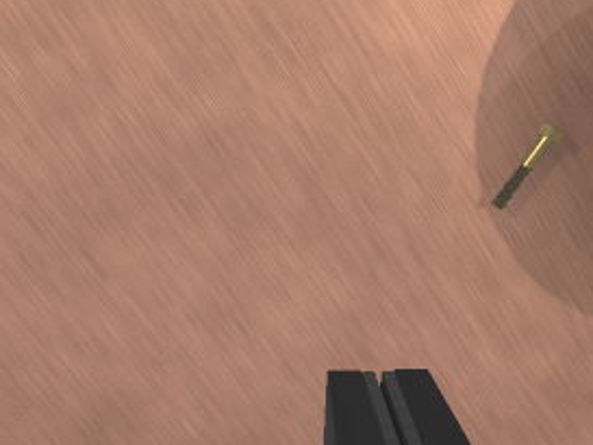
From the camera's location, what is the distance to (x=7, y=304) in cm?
30.6

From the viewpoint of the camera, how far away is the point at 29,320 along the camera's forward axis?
31.0 cm

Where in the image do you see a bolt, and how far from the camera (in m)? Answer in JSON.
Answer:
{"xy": [528, 163], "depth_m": 0.313}

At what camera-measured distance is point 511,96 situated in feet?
1.013

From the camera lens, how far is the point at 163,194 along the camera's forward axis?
300 mm

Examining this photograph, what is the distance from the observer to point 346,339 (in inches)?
13.22

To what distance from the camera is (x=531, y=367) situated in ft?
1.161
